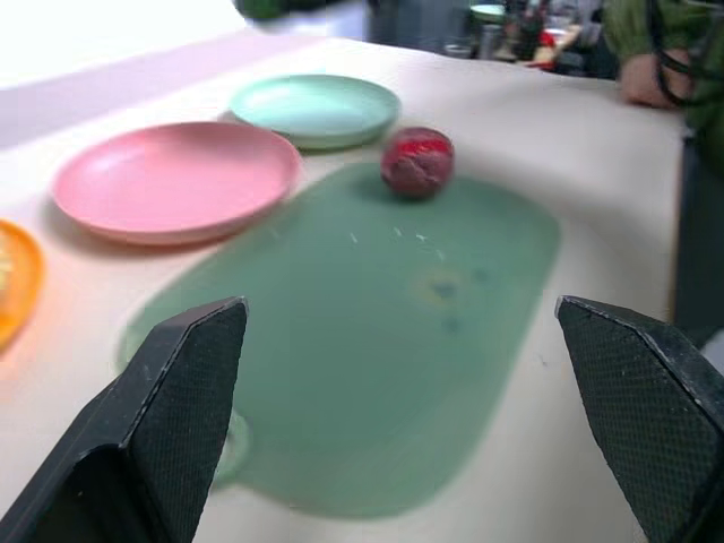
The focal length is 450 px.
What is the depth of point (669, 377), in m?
0.066
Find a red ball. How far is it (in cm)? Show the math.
Pixel: (419, 161)
Edges: (381, 163), (453, 163)
Apparent size = 453 − 381 = 72 px
True size ≈ 5.5 cm
Distance from the camera = focal length × true size / apparent size = 450 × 5.5 / 72 = 34.4 cm
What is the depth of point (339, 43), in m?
0.831
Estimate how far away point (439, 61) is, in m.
0.750
